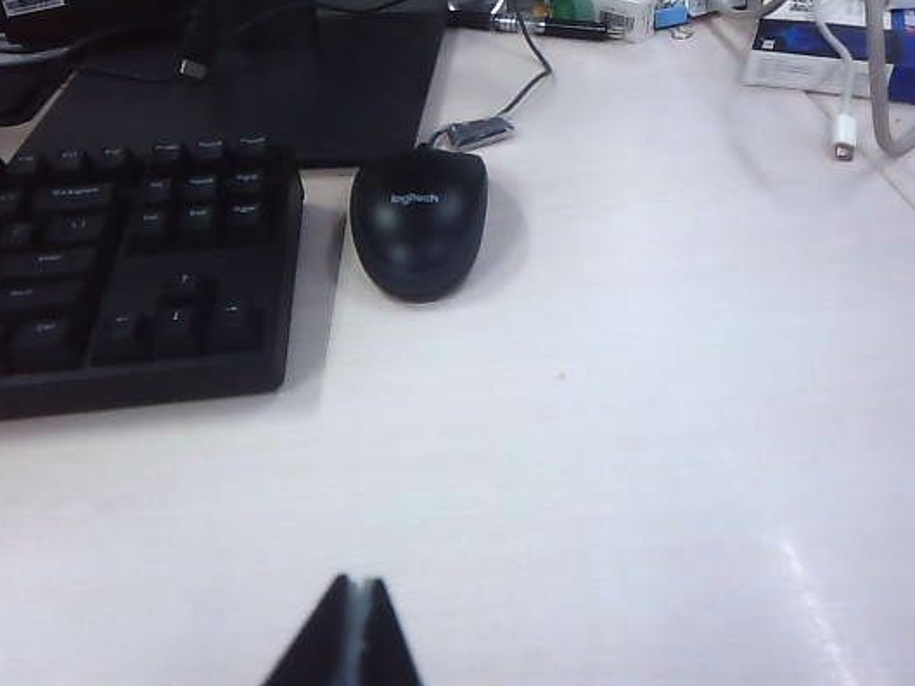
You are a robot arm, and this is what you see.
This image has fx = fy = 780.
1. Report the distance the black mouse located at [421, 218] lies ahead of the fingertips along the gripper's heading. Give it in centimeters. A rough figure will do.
23 centimeters
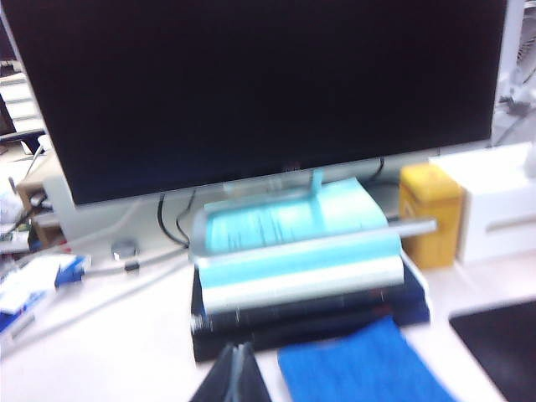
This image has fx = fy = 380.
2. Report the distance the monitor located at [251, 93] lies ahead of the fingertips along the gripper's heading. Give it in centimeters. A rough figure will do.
37 centimeters
